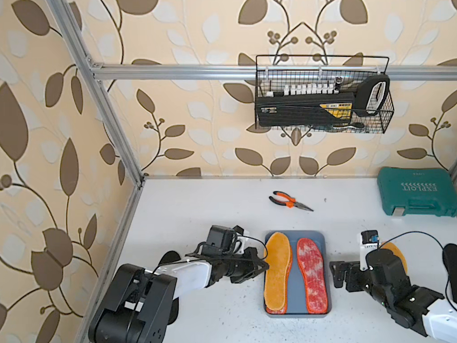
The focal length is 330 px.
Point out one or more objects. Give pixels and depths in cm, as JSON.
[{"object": "orange handled pliers", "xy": [290, 202], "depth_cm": 114.4}, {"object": "green tool case", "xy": [403, 190], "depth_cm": 113.4}, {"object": "black yellow tool box", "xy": [273, 109], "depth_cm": 84.0}]
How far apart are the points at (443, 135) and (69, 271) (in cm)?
121.8
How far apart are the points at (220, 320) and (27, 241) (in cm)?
49.0
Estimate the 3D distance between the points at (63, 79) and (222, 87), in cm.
41.6
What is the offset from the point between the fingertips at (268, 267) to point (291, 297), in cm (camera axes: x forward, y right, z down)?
1.0, 6.5, 9.1
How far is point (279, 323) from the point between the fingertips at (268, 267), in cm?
15.4
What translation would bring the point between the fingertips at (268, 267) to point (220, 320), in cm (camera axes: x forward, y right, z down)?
-4.0, -12.9, 13.8
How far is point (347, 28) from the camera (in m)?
0.855
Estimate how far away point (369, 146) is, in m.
1.159
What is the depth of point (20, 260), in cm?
71.3
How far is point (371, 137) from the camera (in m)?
1.134
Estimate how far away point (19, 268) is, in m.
0.709
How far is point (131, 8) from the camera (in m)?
0.828
